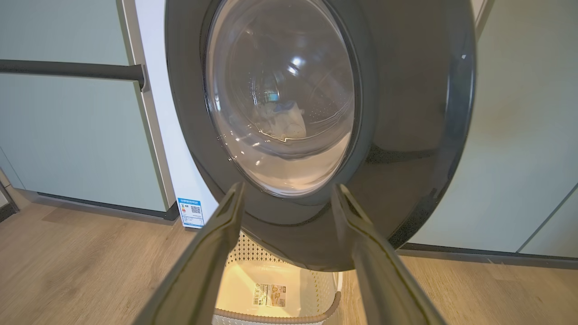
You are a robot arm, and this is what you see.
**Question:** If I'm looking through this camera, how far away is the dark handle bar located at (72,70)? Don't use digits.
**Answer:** forty-seven centimetres

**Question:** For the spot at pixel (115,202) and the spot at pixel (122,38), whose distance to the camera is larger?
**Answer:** the spot at pixel (115,202)

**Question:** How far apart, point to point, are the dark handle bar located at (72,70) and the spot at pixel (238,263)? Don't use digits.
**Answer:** sixty-one centimetres

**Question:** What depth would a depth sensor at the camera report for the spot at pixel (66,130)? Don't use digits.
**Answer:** fifty-five centimetres

